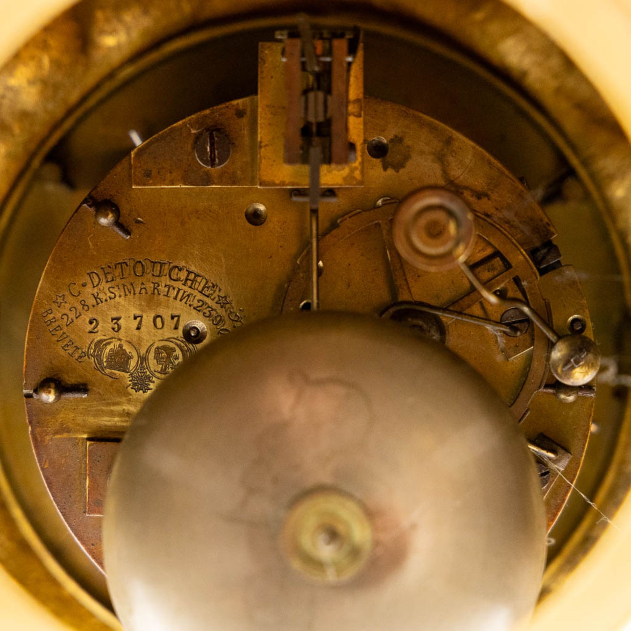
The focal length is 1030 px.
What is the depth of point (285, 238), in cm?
16.1
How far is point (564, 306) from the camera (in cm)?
16.2
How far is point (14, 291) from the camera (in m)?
0.182
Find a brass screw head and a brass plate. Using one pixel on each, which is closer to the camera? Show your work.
Brass screw head: pixel (327, 535), depth ≈ 11.8 cm
Brass plate: pixel (248, 283), depth ≈ 16.2 cm
Compare the depths: 11.8 < 16.2
Answer: brass screw head
